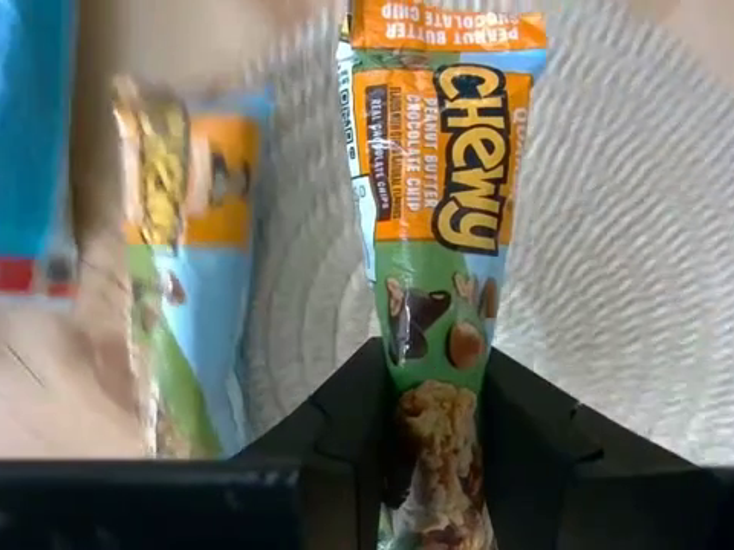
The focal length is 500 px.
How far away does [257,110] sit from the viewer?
4.93 inches

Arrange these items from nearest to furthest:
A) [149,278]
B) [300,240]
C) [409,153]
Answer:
[409,153]
[149,278]
[300,240]

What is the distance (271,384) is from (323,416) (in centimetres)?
8.2

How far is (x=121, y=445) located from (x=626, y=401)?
0.513ft

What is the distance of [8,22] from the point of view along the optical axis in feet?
0.356

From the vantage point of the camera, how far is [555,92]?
0.134m

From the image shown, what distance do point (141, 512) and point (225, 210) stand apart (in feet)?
0.294

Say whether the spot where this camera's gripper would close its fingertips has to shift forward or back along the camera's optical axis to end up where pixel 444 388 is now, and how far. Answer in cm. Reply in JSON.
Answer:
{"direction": "back", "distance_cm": 2.9}

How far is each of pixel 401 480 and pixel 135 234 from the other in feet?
0.268

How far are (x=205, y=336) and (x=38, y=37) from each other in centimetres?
7.6

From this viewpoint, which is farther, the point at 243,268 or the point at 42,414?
the point at 42,414

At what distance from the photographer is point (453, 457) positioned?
8.0 cm

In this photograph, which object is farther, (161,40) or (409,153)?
(161,40)

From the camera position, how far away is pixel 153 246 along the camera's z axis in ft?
0.380

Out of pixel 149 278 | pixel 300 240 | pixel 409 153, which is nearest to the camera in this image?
pixel 409 153

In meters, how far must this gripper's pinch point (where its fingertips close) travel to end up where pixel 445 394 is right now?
0.029

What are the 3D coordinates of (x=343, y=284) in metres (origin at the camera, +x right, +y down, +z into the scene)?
(-0.007, 0.003, 0.144)

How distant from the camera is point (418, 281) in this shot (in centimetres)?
7.9

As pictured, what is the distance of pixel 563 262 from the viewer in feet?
0.465

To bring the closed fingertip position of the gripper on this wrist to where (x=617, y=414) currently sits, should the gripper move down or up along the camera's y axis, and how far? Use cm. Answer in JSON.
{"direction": "down", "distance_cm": 2.4}

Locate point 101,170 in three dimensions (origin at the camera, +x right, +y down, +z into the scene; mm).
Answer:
(-73, -29, 140)

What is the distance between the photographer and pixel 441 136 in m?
0.078

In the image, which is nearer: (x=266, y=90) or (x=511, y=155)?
(x=511, y=155)

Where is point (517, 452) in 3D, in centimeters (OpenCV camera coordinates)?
(2.3, 2.7, 7.2)

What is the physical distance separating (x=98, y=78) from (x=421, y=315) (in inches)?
4.53

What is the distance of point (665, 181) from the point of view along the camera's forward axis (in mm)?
138

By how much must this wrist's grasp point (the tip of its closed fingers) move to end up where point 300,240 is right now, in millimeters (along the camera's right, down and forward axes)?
(-34, -30, 33)
